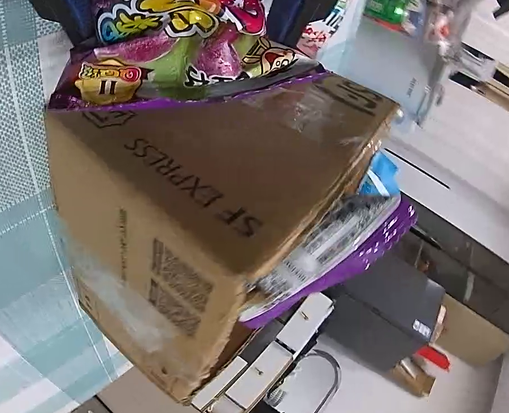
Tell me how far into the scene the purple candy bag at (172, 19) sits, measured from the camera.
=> It's roughly 8.1 cm from the lens.
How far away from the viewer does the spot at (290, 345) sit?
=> I'd say 198.5 cm.
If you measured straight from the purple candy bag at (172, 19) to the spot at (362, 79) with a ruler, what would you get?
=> I'd say 72.6 cm.
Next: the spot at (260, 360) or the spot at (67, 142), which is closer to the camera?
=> The closer one is the spot at (67, 142).
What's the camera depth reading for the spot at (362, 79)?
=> Somewhere near 71.7 cm.
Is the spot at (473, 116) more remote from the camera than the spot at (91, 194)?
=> Yep
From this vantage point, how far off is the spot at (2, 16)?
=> Around 8.3 cm.
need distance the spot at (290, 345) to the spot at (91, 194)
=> ~207.4 cm
